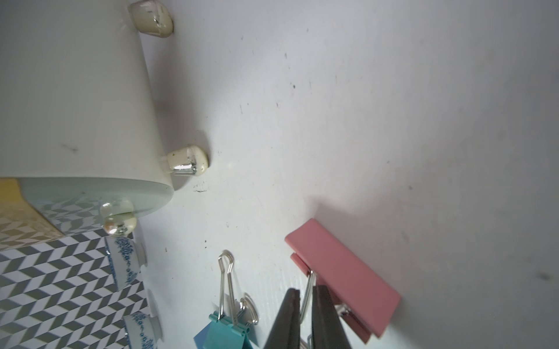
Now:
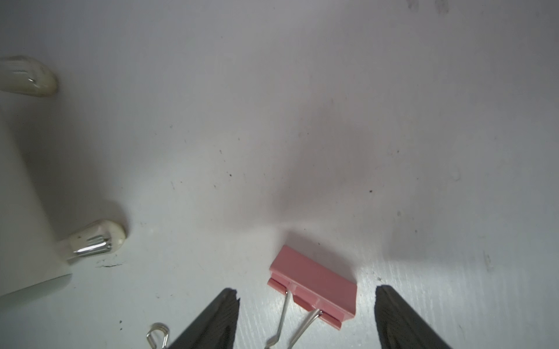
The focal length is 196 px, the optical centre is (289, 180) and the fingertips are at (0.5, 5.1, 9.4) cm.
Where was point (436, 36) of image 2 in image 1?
out of view
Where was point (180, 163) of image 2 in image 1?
[248, 82]
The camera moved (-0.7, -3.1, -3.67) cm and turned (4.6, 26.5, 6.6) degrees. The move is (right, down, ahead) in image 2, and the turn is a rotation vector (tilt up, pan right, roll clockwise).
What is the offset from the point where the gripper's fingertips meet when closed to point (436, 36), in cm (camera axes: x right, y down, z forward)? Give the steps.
In image 1: out of view, so can't triangulate
Estimated depth ≈ 9.6 cm
Right of the camera ≈ 7.2 cm
Down from the camera ≈ -6.6 cm
Offset = (right, down, depth) - fingertips = (7.2, -6.6, 9.6) - (0.5, 5.1, 9.4) = (6.7, -11.7, 0.2) cm
Between the fingers? no
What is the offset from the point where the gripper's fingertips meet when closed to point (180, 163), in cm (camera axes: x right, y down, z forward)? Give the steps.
In image 1: (248, 82)
Lens distortion: small
Corrected for the turn = (248, 82) rotated by (-4.6, -26.5, -6.6) degrees = (125, 91)
Shift in y = 91 - 163 = -72 px
Pixels from centre = 91 - 180 = -89 px
Depth = (focal length · move down - pixels from centre · move ahead) / shift = (196 · (-3.1) - (-89) · (-3.67)) / (-72) = (-607.6 - 326.63) / (-72) = -934.23 / (-72) = 13.0 cm
Right of the camera = (x - centre x) · depth / focal length = (180 - 289) · 13.0 / 196 = -7.2 cm
Down from the camera = (y - centre y) · depth / focal length = (163 - 180) · 13.0 / 196 = -1.1 cm
Offset = (right, down, depth) - fingertips = (-7.2, -1.1, 13.0) - (0.5, 5.1, 9.4) = (-7.7, -6.2, 3.6) cm
Between the fingers? no
